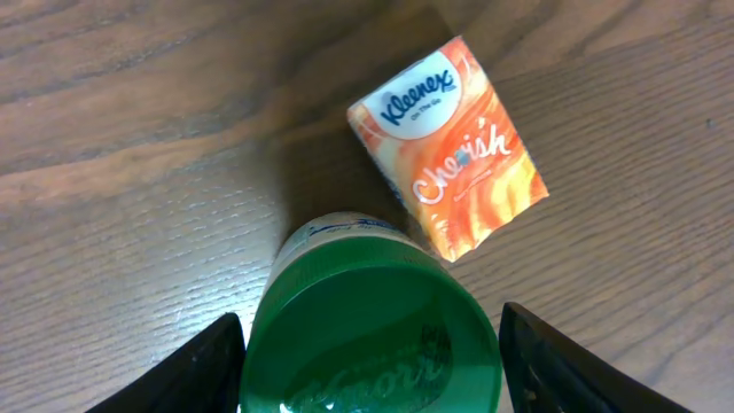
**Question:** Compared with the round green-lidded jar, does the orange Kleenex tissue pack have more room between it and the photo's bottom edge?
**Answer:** Yes.

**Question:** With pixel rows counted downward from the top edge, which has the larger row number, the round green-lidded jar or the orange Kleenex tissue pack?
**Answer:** The round green-lidded jar.

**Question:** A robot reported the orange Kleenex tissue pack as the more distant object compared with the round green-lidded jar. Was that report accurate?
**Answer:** Yes.

